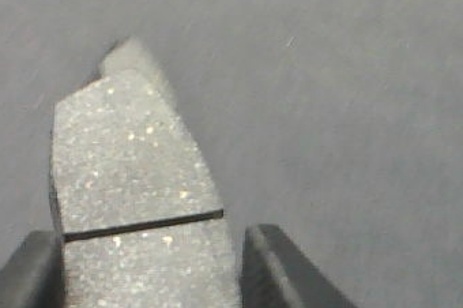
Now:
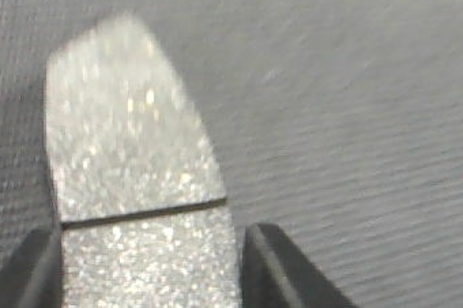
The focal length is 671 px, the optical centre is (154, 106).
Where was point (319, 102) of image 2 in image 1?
[384, 21]
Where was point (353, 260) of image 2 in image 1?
[410, 78]
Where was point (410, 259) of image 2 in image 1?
[439, 77]
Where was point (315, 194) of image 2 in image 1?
[388, 54]
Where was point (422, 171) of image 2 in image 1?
[440, 45]
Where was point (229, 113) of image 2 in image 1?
[344, 27]
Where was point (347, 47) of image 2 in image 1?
[395, 0]
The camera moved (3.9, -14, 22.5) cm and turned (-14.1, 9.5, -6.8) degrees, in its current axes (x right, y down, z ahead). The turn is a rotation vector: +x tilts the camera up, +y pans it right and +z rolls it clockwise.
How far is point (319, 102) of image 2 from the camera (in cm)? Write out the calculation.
In image 1: (384, 21)
Lens distortion: small
Corrected for the turn = (384, 21) rotated by (14.1, -9.5, 6.8) degrees = (293, -125)
Shift in y = -125 - 102 = -227 px
Pixels from centre = -125 - 106 = -231 px
Depth = (focal length × move down - pixels from centre × move ahead) / shift = (671 × (-14) - (-231) × 22.5) / (-227) = (-9394 - (-5197.5)) / (-227) = -4196.5 / (-227) = 18.5 cm
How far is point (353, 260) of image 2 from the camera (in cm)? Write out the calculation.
In image 1: (410, 78)
Lens distortion: small
Corrected for the turn = (410, 78) rotated by (14.1, -9.5, 6.8) degrees = (307, -63)
Shift in y = -63 - 260 = -323 px
Pixels from centre = -63 - 106 = -169 px
Depth = (focal length × move down - pixels from centre × move ahead) / shift = (671 × (-14) - (-169) × 22.5) / (-323) = (-9394 - (-3802.5)) / (-323) = -5591.5 / (-323) = 17.3 cm
